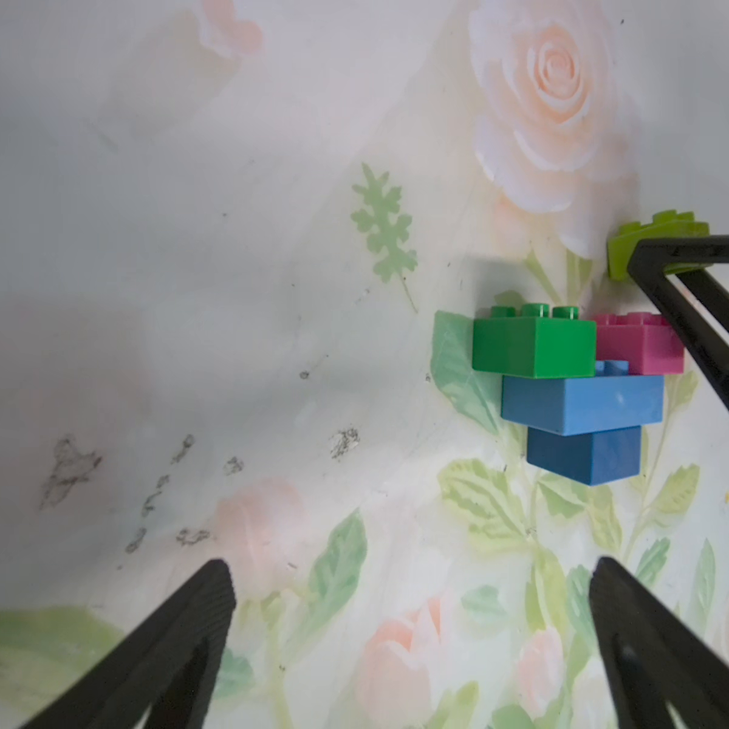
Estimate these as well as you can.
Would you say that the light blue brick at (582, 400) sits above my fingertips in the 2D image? yes
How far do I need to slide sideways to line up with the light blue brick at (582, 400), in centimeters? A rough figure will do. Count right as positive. +6
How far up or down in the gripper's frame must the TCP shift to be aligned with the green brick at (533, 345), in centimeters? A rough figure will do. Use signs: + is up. +3
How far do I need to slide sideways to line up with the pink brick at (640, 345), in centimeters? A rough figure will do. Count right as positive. +9
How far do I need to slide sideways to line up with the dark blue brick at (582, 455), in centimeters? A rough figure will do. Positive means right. +7
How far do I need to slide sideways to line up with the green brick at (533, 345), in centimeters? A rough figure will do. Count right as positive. +4
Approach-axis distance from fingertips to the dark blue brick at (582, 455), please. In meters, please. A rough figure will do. 0.06
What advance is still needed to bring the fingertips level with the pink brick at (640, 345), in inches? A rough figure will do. 4
